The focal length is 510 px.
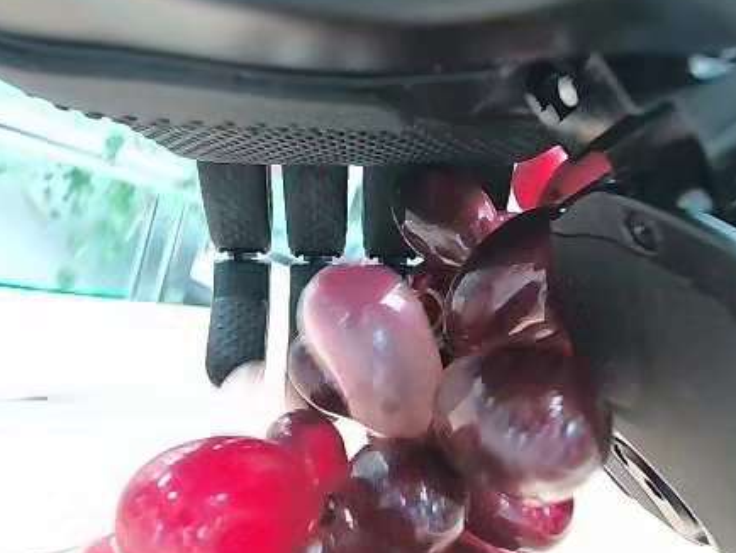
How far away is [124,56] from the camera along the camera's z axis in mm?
59

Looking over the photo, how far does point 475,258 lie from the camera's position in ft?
0.30

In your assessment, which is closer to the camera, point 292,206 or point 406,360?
point 406,360

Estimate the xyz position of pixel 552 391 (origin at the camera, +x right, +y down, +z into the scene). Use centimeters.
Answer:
(2.7, 1.7, 7.6)

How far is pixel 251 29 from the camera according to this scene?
0.06 metres

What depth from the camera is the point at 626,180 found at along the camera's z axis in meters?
0.07

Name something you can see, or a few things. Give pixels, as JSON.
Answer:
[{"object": "grapes", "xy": [360, 530]}]

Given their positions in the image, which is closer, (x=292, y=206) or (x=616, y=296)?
(x=616, y=296)

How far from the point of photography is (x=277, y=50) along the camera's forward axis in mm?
57

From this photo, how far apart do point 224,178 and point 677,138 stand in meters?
0.10

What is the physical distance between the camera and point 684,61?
60 millimetres

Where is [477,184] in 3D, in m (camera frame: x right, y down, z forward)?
(0.025, -0.021, 0.122)

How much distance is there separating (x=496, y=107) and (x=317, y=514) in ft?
0.21

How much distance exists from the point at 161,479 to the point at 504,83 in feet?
0.22

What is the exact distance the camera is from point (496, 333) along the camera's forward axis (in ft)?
0.29

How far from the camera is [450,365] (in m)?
0.09

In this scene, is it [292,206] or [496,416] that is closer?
[496,416]

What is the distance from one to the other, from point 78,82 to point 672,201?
7.0 cm
